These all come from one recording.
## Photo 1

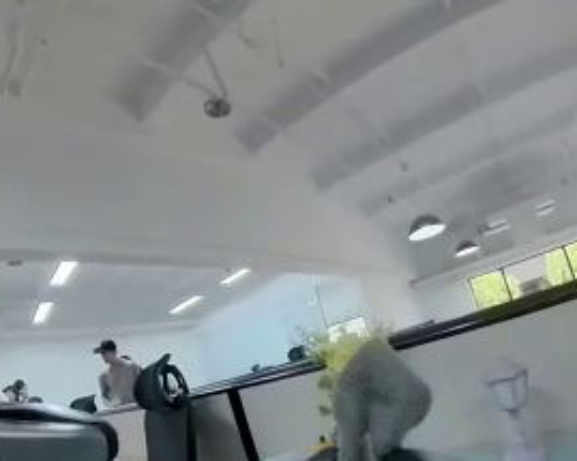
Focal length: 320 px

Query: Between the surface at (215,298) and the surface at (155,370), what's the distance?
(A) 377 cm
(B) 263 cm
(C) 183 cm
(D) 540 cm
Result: (D) 540 cm
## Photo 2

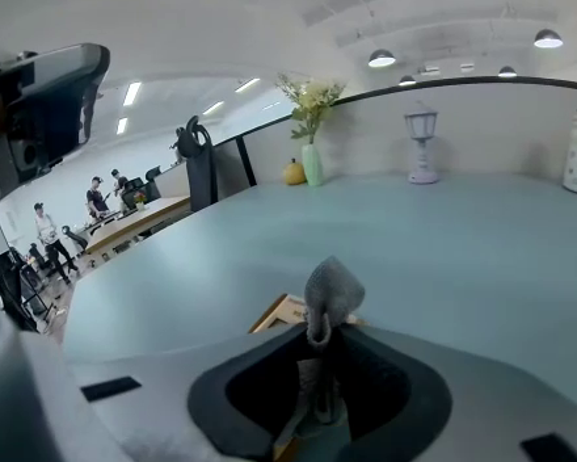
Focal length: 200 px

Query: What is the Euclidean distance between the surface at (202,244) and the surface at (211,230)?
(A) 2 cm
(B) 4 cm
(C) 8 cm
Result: (C) 8 cm
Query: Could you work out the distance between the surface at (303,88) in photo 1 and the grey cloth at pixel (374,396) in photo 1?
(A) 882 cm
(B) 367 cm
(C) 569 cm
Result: (B) 367 cm
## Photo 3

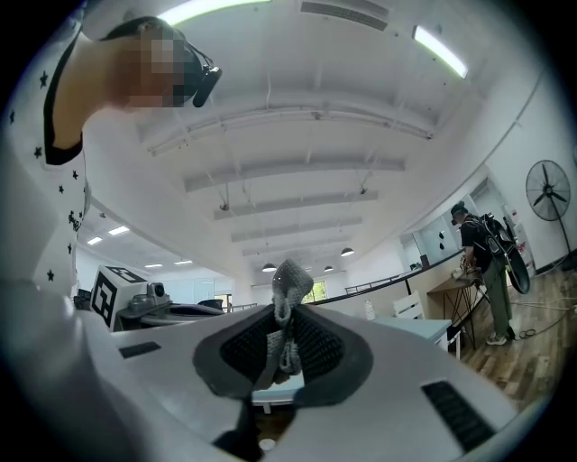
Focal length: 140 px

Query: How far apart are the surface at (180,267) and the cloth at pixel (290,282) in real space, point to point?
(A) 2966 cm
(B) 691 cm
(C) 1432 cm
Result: (B) 691 cm
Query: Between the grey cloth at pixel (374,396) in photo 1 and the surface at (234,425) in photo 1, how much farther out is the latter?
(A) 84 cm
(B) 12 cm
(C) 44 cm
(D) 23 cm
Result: (A) 84 cm
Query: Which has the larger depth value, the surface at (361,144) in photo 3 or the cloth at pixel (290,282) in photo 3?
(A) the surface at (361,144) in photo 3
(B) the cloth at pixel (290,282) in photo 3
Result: (A) the surface at (361,144) in photo 3
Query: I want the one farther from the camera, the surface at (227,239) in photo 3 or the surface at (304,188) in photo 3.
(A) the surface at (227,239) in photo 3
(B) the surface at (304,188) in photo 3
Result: (A) the surface at (227,239) in photo 3
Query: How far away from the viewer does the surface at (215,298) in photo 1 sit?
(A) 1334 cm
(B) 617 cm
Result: (B) 617 cm
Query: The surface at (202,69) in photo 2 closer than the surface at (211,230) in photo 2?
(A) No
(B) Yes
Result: (A) No
